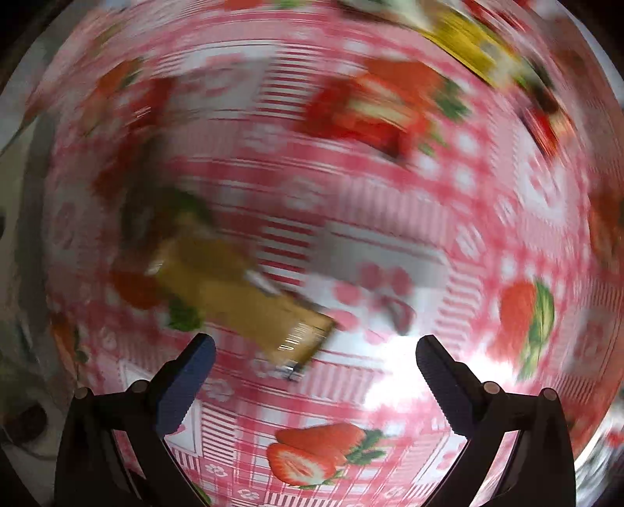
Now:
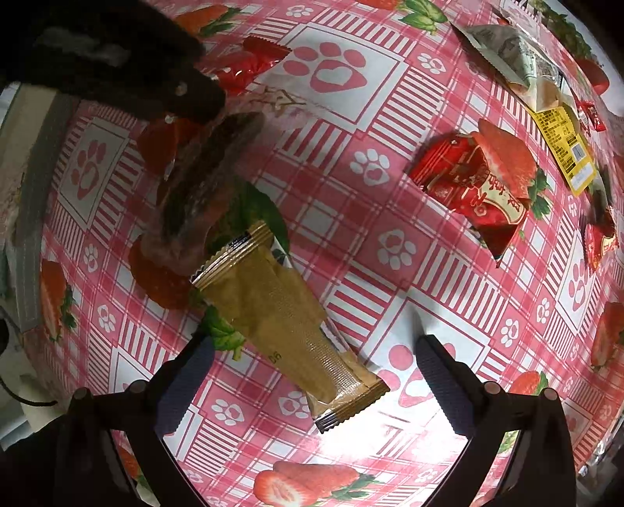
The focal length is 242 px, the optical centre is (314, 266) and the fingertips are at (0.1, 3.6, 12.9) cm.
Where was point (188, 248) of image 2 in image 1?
[146, 251]
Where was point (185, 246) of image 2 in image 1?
[143, 251]
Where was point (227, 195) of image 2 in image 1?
[162, 202]
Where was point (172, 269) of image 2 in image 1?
[139, 274]
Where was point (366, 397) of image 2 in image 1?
[323, 339]
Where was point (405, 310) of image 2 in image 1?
[329, 244]
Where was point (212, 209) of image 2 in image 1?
[155, 217]
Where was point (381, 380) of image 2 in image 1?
[331, 319]
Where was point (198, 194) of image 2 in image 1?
[143, 208]
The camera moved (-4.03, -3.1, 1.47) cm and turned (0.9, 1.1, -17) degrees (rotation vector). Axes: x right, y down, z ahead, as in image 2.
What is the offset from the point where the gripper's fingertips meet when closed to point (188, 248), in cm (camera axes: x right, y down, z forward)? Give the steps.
In image 1: (146, 251)
Lens distortion: too large to triangulate
Depth by eye ≈ 11.5 cm
Right of the camera ≈ -6.6 cm
Down from the camera ≈ -0.9 cm
From the fingertips = (right, down, depth) - fingertips = (-6.6, -0.9, 11.5) - (0.1, 3.6, 12.9) = (-6.7, -4.5, -1.4) cm
Between the fingers? no
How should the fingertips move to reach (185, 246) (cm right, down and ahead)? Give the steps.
In image 1: (143, 251)
Lens distortion: too large to triangulate
Depth by eye ≈ 11.5 cm
Right of the camera ≈ -6.9 cm
Down from the camera ≈ -1.1 cm
From the fingertips = (right, down, depth) - fingertips = (-6.9, -1.1, 11.5) - (0.1, 3.6, 12.9) = (-7.0, -4.7, -1.4) cm
Between the fingers? no
